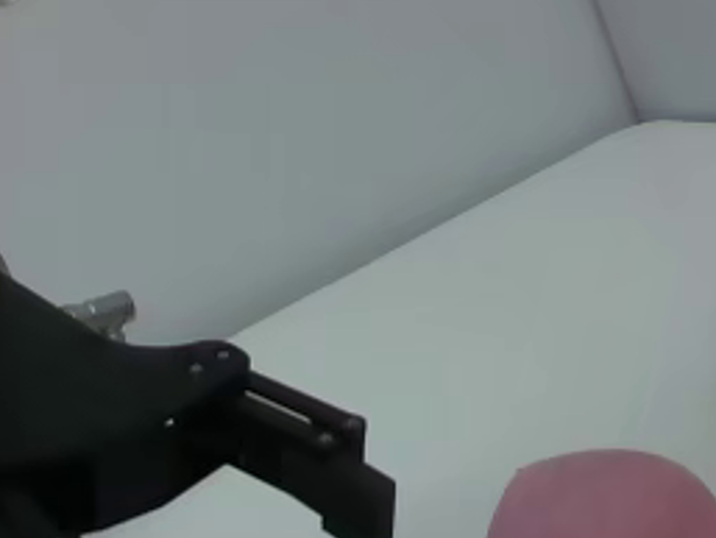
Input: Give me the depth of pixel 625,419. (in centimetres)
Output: Maybe 60.1 cm.
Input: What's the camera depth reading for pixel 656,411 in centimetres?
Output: I'd estimate 59.9 cm.
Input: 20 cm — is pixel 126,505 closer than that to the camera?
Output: no
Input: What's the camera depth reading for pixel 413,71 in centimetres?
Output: Close to 92.4 cm.
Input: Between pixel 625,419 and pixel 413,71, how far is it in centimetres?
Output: The distance is about 36.6 cm.
